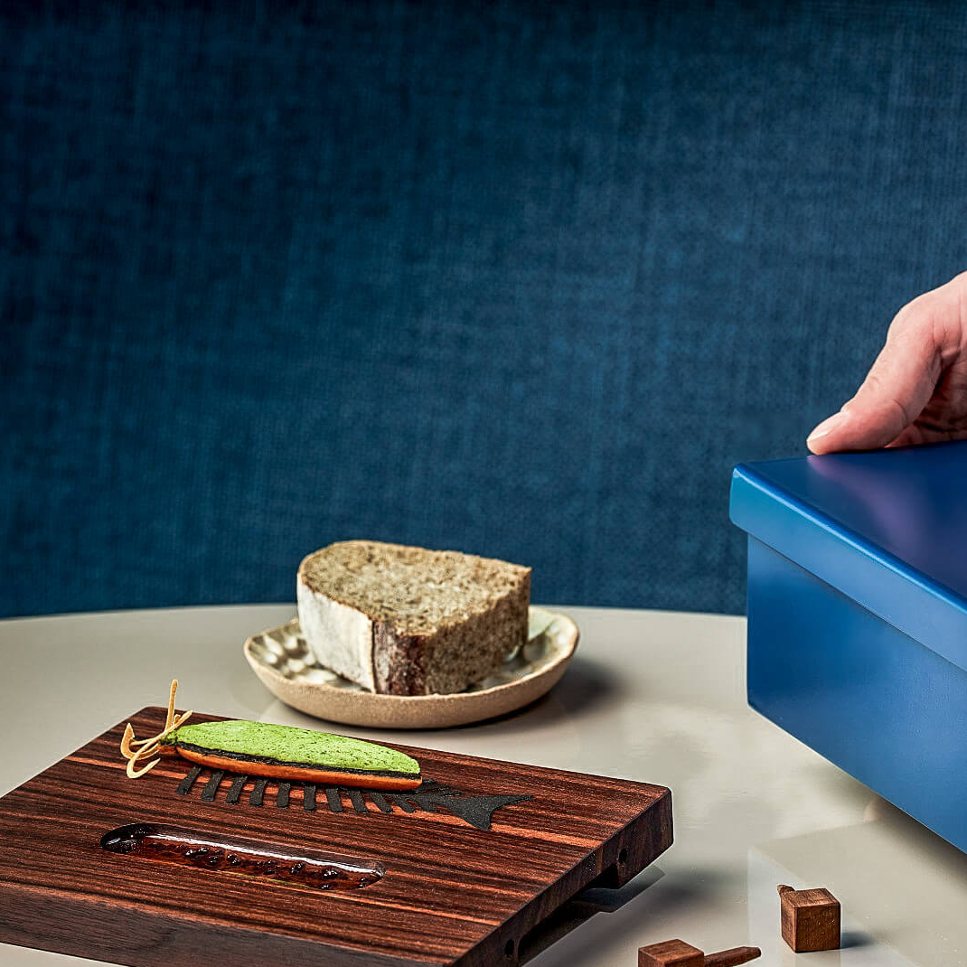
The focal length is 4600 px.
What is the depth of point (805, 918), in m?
1.805
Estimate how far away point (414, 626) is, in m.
2.075
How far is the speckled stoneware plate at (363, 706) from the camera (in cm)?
204.0
